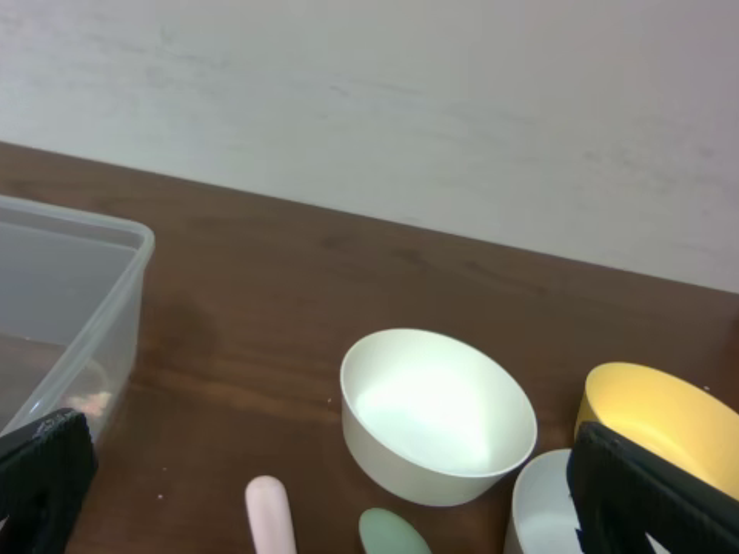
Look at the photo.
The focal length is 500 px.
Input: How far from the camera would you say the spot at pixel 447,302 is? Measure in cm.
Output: 49.1
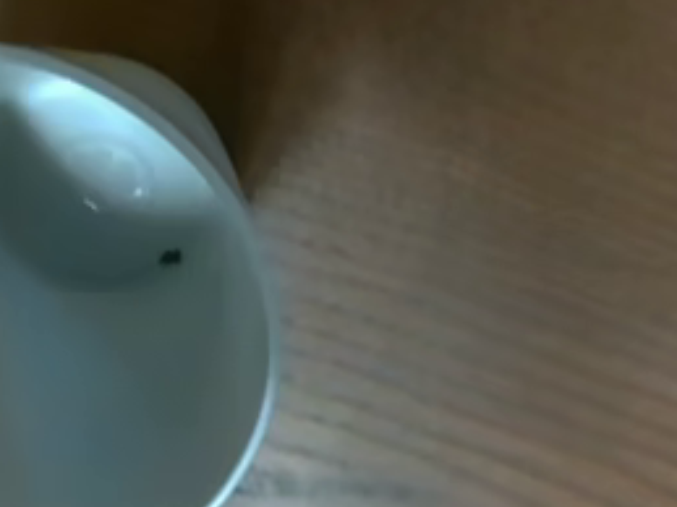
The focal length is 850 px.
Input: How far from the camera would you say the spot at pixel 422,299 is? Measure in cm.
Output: 20.1
